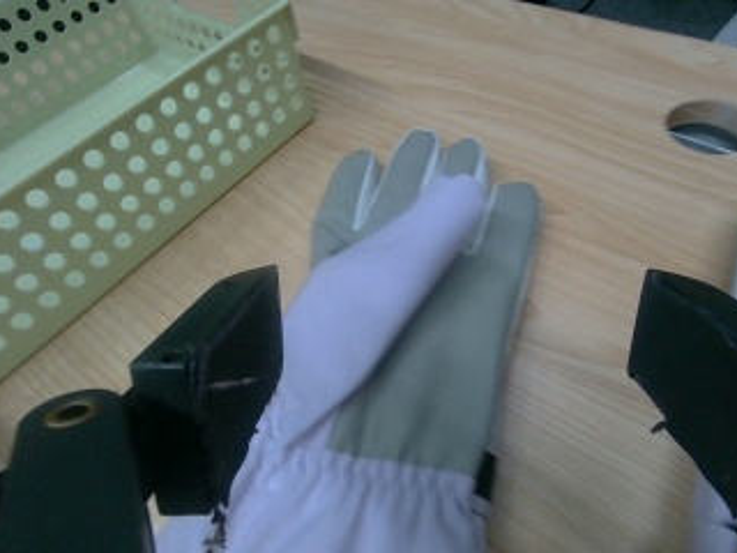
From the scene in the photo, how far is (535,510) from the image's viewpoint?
0.597ft

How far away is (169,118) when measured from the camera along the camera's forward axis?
0.263 meters

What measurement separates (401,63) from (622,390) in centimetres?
27.6

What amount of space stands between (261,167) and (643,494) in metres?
0.273

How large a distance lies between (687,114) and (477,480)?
0.874 ft

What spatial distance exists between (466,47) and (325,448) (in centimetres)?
31.1

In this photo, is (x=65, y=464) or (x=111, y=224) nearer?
(x=65, y=464)

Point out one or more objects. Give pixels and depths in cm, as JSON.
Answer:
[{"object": "basket", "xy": [93, 162], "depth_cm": 24.5}]

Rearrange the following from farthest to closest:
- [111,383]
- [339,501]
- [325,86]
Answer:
[325,86] → [111,383] → [339,501]

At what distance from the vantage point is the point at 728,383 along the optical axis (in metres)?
0.068

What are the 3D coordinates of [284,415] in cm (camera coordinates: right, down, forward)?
(-3.0, 5.1, 18.7)

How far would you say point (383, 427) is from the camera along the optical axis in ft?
0.599

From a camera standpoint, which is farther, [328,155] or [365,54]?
[365,54]

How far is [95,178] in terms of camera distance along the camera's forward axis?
0.821ft

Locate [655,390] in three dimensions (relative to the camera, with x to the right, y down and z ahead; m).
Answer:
(0.052, 0.021, 0.087)

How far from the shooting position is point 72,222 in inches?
9.91

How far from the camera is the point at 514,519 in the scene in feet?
0.596

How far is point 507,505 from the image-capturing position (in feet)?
0.607
